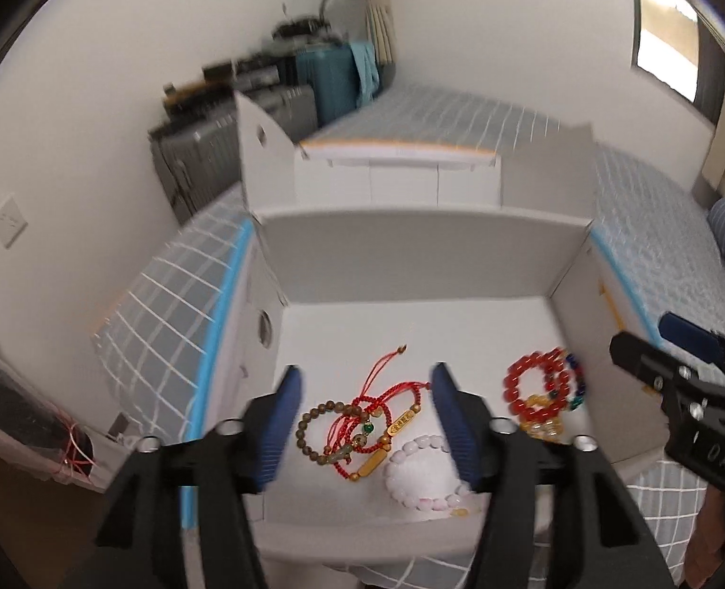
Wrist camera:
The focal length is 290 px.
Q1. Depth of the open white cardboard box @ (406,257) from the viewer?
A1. 26.9 centimetres

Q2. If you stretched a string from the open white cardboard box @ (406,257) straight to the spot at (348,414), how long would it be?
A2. 15.0 centimetres

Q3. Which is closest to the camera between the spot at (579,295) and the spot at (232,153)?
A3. The spot at (579,295)

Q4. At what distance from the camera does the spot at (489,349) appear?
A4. 27.8 centimetres

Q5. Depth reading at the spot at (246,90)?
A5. 61.7 centimetres

